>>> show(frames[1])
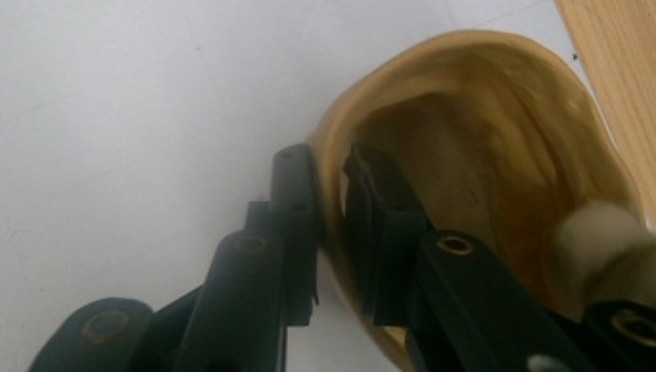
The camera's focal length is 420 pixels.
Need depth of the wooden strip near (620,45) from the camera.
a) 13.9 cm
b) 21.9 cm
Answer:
b
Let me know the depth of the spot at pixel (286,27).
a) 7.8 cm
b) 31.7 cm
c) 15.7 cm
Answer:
c
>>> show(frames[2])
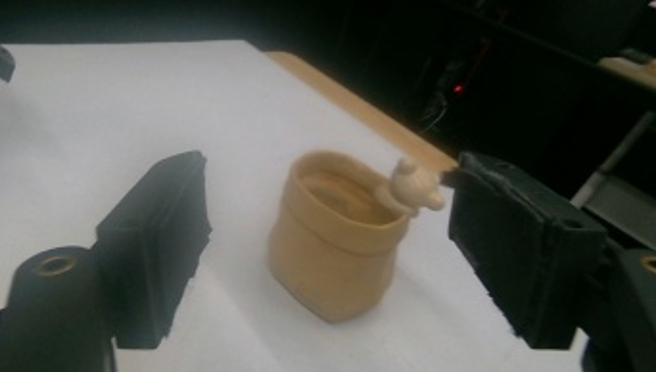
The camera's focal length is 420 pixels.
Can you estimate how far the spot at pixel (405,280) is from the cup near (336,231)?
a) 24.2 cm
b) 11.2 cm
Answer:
b
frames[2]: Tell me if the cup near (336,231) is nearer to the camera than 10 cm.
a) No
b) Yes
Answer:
a
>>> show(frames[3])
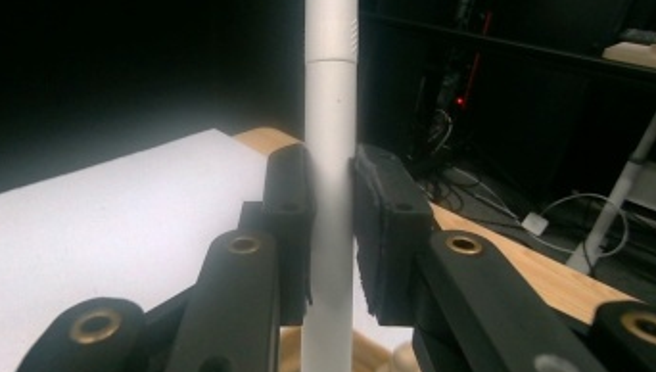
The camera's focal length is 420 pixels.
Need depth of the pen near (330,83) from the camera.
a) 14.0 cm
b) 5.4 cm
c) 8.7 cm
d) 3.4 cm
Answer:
c
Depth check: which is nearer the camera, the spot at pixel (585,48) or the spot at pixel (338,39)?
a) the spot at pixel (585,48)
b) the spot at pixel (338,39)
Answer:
b
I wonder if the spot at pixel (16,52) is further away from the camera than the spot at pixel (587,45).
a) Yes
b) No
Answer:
b
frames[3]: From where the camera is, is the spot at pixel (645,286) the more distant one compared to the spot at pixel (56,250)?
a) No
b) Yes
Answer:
b
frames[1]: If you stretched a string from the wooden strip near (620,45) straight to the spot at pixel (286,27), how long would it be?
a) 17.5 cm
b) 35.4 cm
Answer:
a
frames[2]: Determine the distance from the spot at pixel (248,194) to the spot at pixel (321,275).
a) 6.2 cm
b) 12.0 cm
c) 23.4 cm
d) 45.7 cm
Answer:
b
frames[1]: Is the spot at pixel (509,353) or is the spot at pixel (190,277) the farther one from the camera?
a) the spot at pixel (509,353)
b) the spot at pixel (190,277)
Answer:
b
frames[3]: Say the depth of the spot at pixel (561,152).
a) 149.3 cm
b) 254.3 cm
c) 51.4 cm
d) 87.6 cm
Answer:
a
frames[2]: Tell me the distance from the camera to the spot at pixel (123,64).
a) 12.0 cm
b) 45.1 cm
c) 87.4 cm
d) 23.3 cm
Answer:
b
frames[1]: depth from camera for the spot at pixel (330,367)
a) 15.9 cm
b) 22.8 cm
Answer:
a
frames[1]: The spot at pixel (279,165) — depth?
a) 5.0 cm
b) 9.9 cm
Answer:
b
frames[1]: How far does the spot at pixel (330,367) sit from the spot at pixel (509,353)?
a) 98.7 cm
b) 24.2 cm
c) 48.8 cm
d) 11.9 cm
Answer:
d
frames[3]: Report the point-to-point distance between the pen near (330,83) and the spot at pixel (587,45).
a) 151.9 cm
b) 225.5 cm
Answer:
a
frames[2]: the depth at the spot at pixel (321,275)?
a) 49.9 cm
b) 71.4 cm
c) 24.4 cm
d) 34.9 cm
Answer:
c
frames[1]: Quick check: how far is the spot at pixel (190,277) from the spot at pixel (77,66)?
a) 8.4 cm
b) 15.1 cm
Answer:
a
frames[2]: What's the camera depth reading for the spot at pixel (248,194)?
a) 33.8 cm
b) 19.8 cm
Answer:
a
